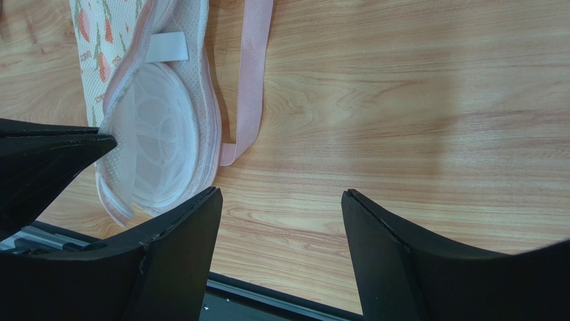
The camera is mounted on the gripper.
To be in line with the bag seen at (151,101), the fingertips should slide 114 millimetres to the left.
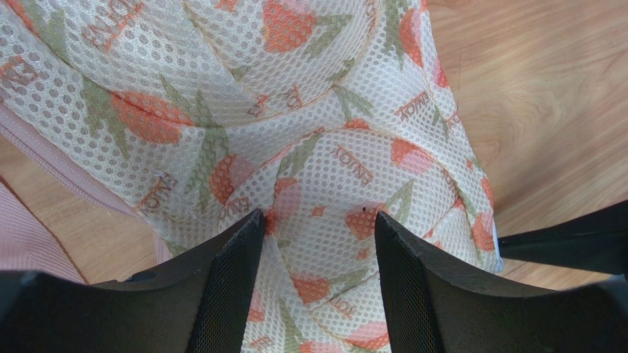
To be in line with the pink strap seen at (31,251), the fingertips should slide 119 millimetres to the left.
